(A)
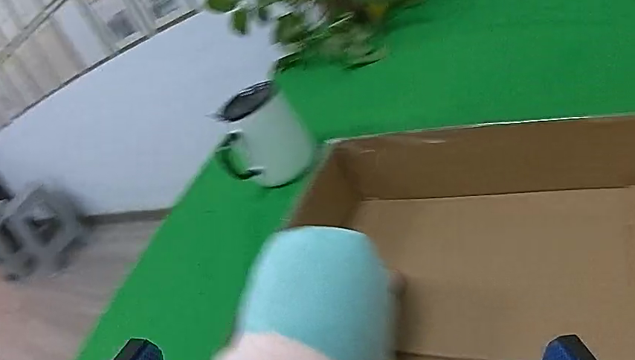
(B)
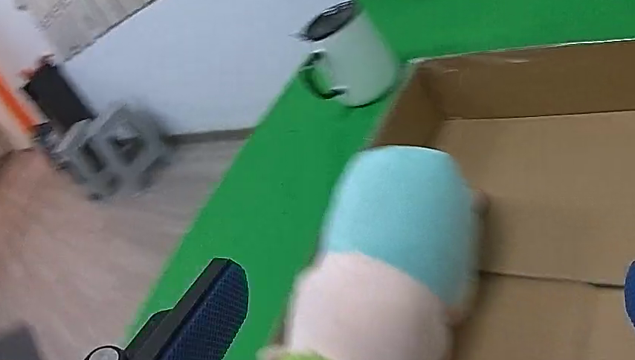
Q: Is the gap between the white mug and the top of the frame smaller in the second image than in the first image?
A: yes
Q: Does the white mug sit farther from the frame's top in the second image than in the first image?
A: no
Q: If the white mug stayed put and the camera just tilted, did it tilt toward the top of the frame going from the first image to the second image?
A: no
